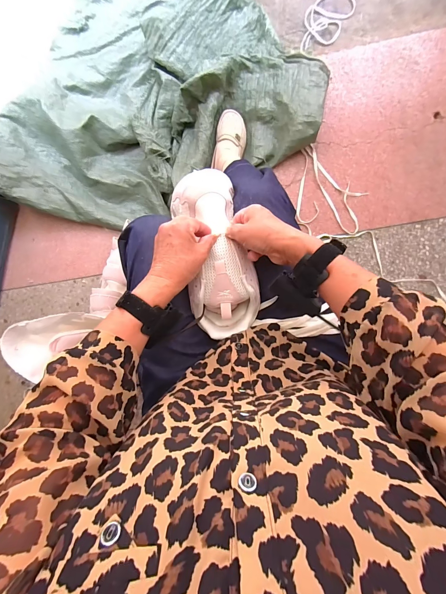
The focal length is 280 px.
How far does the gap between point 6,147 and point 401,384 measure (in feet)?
3.425

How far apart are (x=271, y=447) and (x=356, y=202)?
2.686 feet

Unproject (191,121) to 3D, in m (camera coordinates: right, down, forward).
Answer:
(-0.088, -0.500, 0.786)

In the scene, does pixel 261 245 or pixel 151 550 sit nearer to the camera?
pixel 151 550

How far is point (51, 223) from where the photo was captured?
0.882m

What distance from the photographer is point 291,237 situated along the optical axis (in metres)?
0.317

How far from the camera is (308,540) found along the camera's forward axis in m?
0.155

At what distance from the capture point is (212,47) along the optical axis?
0.749 metres

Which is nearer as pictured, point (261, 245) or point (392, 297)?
point (392, 297)

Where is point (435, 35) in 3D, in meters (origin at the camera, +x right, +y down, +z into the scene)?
(0.585, -0.720, 0.760)

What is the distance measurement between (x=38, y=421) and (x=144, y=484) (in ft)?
0.399

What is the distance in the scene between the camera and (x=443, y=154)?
798 mm

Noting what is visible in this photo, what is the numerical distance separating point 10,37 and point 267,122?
5.004ft

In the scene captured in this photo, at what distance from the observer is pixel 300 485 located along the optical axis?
0.179 m

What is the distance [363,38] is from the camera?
782 mm

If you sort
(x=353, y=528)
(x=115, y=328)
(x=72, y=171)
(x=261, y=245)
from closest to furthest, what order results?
(x=353, y=528) < (x=115, y=328) < (x=261, y=245) < (x=72, y=171)

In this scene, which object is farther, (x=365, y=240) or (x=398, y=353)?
(x=365, y=240)

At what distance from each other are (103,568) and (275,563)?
9.5 centimetres

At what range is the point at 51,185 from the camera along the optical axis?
0.810 metres

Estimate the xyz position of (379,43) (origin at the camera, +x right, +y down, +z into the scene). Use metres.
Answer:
(0.440, -0.713, 0.777)

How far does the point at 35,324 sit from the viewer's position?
0.517 m

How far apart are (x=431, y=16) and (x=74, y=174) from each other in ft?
3.656

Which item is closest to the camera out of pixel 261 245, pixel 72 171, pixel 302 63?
pixel 261 245
